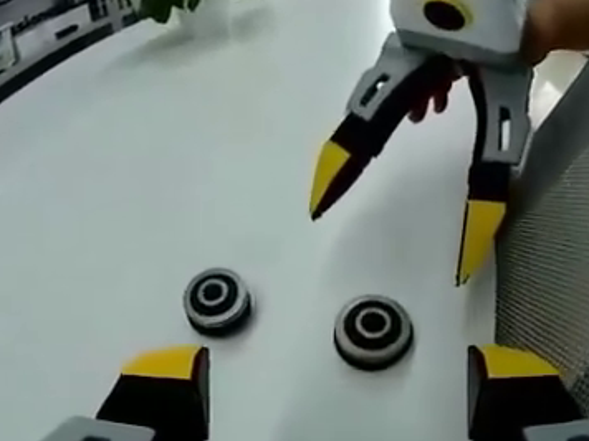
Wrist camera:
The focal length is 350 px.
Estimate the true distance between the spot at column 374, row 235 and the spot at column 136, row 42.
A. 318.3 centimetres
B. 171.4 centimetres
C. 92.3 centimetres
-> C. 92.3 centimetres
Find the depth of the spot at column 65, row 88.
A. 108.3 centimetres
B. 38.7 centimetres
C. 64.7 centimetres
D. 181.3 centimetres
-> C. 64.7 centimetres
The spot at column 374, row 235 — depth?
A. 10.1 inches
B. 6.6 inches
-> A. 10.1 inches
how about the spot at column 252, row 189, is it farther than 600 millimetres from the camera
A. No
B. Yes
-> A. No
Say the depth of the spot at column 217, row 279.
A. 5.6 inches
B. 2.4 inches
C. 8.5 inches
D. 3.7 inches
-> C. 8.5 inches
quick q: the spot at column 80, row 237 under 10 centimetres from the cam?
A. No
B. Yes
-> A. No
